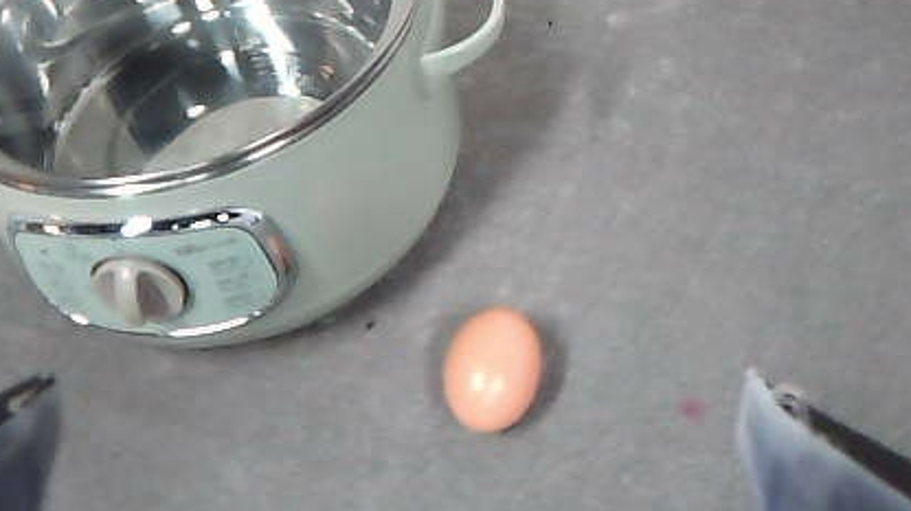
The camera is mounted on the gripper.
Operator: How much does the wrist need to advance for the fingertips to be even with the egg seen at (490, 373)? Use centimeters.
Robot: Estimated 25.6 centimeters.
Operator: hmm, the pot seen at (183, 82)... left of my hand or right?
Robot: I'd say left.
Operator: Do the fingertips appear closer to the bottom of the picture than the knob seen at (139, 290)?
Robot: Yes.
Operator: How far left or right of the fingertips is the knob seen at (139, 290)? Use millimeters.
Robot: Estimate: 117 millimeters left.
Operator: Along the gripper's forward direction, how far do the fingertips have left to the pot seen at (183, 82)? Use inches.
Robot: 16.7 inches forward.
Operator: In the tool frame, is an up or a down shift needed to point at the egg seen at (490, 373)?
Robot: You'd move down.
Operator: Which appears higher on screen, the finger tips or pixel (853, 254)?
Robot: In the shot, pixel (853, 254) appears higher than the finger tips.
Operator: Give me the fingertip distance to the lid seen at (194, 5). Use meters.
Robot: The gap is 0.436 meters.
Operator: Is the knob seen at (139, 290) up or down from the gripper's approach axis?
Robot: It's down in the gripper's frame.
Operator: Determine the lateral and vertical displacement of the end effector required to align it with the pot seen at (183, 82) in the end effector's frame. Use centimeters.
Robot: It's 13.3 centimeters left and 5.9 centimeters down.
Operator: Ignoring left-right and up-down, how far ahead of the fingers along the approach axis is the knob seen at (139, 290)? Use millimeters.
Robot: 255 millimeters in the pointing direction.
